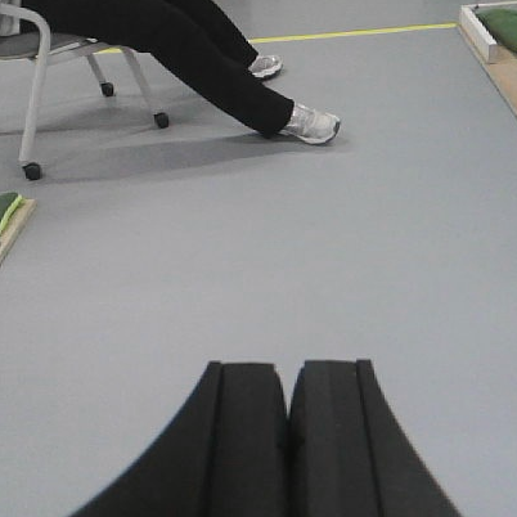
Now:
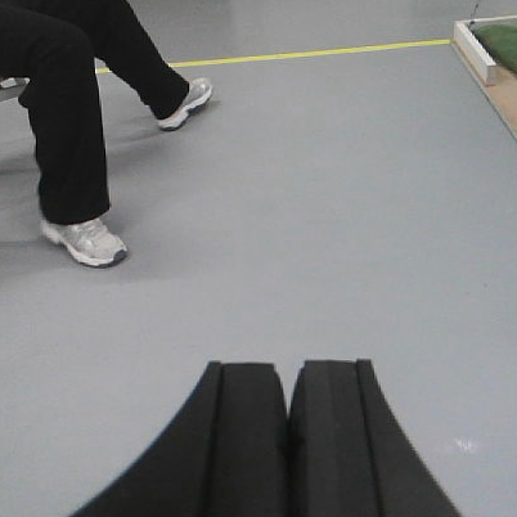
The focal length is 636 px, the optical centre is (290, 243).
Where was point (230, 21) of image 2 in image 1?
[249, 6]
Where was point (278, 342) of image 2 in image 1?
[291, 273]
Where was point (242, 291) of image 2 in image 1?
[259, 233]
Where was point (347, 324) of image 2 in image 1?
[352, 259]
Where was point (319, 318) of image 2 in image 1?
[327, 254]
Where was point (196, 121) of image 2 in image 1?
hidden
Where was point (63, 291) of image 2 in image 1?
[101, 232]
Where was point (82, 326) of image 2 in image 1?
[119, 259]
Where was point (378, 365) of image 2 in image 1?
[378, 290]
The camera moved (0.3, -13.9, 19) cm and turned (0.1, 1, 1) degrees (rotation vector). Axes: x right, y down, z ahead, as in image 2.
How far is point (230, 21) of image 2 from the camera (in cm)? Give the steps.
Match in image 1: (249, 6)
Lens distortion: small
Without the rotation = (249, 6) rotated by (-0.1, -1, -1) degrees = (234, 8)
Disparity in y = 8 - 21 = -13 px
Pixels from centre = 8 - 243 = -235 px
Depth = (focal length * move down - pixels from centre * move ahead) / disparity = (636 * (-13.9) - (-235) * 19) / (-13) = (-8840.4 - (-4465)) / (-13) = -4375.4 / (-13) = 336.6 cm
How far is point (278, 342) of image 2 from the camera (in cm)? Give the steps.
Match in image 1: (291, 273)
Lens distortion: small
Without the rotation = (291, 273) rotated by (-0.1, -1, -1) degrees = (280, 274)
Disparity in y = 274 - 342 = -68 px
Pixels from centre = 274 - 243 = 31 px
Depth = (focal length * move down - pixels from centre * move ahead) / disparity = (636 * (-13.9) - 31 * 19) / (-68) = (-8840.4 - 589) / (-68) = -9429.4 / (-68) = 138.7 cm
